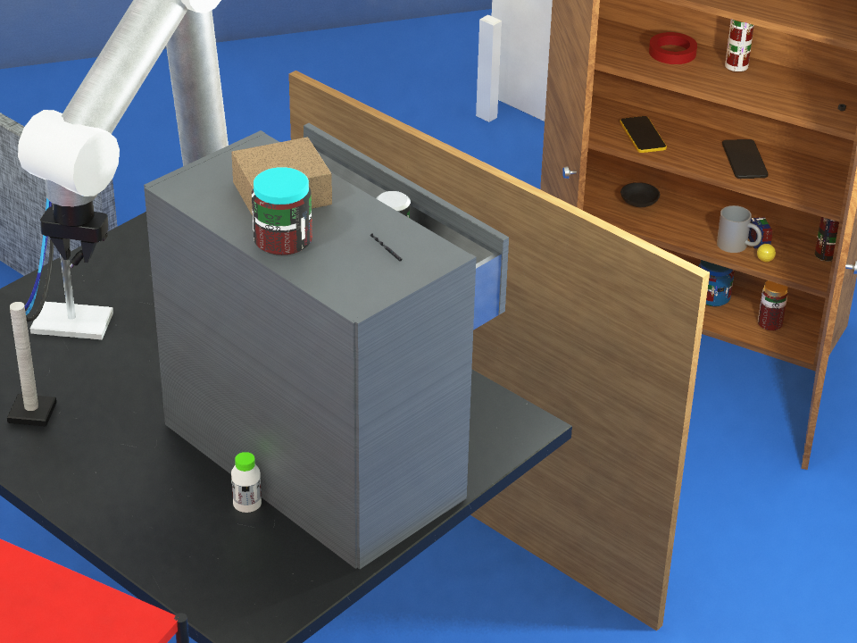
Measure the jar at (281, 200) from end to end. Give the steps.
True size ≈ 12.4 cm
Edge pixels: (280, 167), (283, 254)
Size in pixels = √((283 - 280)² + (254 - 167)²) = 87 px
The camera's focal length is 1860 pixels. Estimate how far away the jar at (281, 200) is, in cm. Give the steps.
Distance from the camera = focal length × true size / size in pixels = 1860 × 12.4 / 87 = 265.1 cm
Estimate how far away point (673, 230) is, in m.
4.456
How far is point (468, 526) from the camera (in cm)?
395.6
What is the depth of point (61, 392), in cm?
312.8
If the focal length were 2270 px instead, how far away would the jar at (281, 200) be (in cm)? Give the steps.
Distance from the camera = focal length × true size / size in pixels = 2270 × 12.4 / 87 = 323.5 cm
